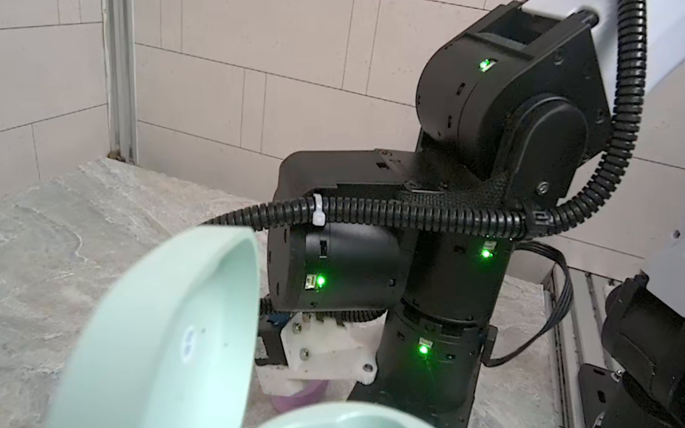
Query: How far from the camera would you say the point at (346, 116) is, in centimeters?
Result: 72.8 centimeters
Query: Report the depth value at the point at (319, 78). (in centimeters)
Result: 72.1 centimeters
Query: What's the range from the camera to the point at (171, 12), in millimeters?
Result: 758 millimeters
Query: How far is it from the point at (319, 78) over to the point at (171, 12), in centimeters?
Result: 25.4 centimeters
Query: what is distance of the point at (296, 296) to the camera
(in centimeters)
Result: 23.3 centimeters
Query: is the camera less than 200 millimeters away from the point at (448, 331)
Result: no
